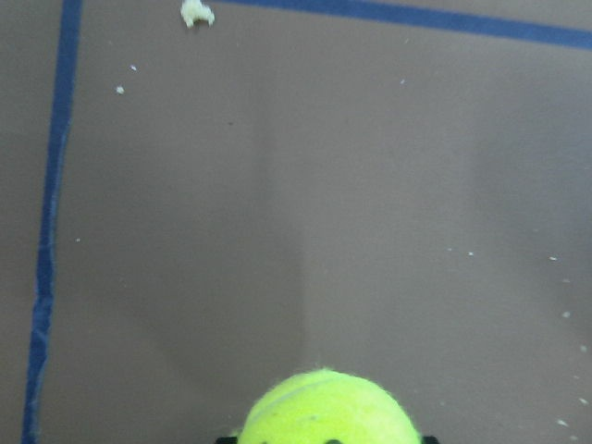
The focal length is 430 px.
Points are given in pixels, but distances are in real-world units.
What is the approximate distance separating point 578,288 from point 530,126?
90mm

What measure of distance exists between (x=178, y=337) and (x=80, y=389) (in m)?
0.056

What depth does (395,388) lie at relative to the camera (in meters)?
0.224

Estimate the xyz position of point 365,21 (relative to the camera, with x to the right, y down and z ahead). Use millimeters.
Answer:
(36, -104, 220)

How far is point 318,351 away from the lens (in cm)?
22.2

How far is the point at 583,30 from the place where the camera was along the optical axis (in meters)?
0.225

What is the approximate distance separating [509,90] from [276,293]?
0.529ft

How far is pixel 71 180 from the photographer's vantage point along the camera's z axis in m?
0.216

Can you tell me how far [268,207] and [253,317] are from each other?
57 millimetres

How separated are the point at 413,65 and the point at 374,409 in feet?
0.546

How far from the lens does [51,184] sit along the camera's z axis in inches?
8.48

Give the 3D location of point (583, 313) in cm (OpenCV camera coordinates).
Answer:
(15.3, 4.8, 22.8)

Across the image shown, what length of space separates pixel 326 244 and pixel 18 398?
17.4 centimetres

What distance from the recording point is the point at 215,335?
0.219 metres

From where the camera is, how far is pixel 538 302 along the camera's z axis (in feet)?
0.743

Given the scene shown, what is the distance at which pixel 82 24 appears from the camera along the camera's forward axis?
0.214m

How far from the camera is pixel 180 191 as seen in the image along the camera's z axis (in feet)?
0.715

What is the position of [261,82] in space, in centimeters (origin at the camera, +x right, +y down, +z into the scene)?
(-1.8, -7.2, 21.8)
